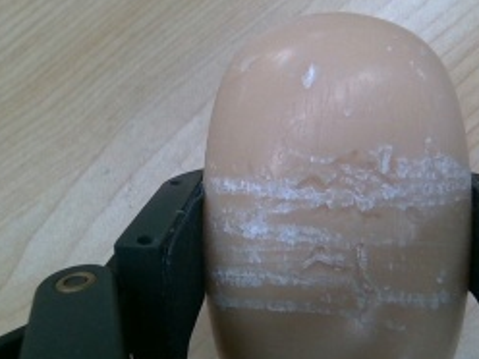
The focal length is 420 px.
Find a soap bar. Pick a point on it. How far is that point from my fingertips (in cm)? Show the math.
Where the fingertips would meet: at (329, 202), depth ≈ 11.2 cm
Soap bar: at (338, 172), depth ≈ 7.7 cm
Ahead = object depth − fingertip depth = 7.7 − 11.2 = -3.5 cm
Right of the fingertips ≈ -0.1 cm
Down from the fingertips ≈ -0.6 cm
Distance = √(ahead² + right² + down²) = √((-3.5)² + (-0.1)² + (-0.6)²) = 3.6 cm
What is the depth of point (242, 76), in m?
0.09
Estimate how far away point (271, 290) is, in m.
0.08
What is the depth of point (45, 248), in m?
0.14
